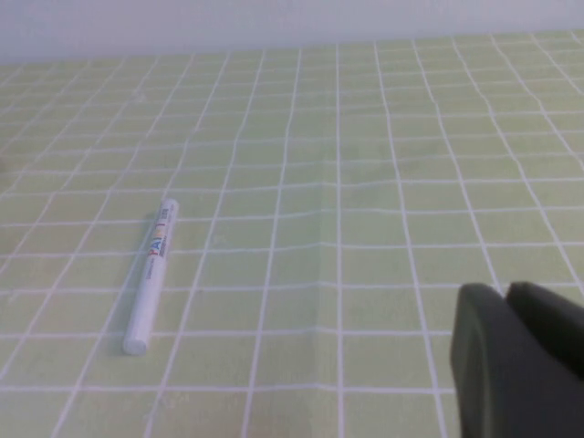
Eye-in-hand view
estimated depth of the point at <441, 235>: 38.1 centimeters
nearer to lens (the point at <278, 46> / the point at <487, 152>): the point at <487, 152>
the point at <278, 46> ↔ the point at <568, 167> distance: 42.3 centimeters
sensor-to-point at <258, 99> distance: 60.3 centimeters
